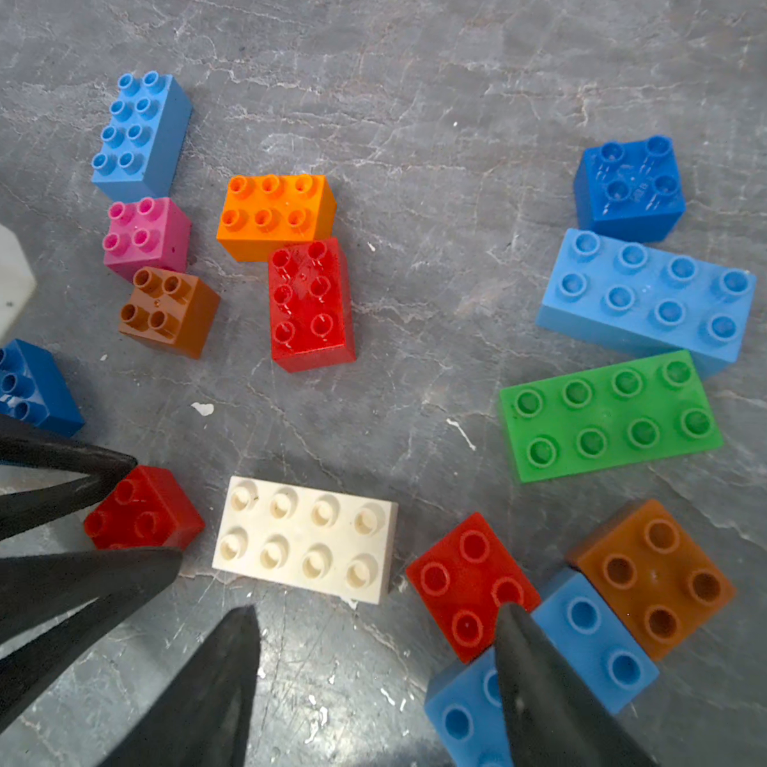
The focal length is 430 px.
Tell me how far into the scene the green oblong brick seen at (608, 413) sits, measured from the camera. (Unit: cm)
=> About 14.4 cm.
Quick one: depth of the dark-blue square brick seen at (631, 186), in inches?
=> About 6.3 in.
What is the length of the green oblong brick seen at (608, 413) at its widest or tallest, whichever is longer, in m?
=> It's 0.064 m long.
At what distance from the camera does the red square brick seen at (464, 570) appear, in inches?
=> Maybe 5.6 in.
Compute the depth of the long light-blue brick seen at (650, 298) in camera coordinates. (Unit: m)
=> Depth: 0.151 m.
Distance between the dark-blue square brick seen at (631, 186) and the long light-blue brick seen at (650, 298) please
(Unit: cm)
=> It comes to 4.1 cm.
